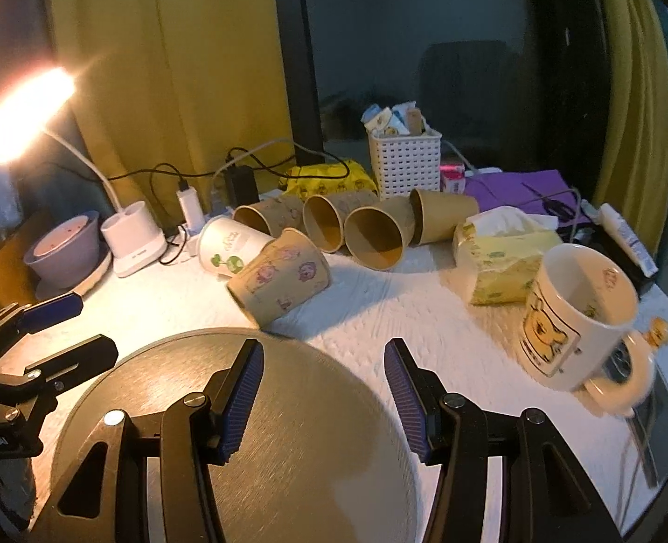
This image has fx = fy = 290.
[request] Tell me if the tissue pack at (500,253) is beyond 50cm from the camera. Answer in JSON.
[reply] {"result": false}
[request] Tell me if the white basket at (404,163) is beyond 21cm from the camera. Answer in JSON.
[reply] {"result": true}
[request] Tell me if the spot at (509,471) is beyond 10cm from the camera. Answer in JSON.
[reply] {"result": false}
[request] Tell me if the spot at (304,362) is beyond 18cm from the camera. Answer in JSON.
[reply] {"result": true}
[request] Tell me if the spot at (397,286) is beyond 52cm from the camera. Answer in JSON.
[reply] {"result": false}
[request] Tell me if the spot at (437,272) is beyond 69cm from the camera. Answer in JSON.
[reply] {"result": false}
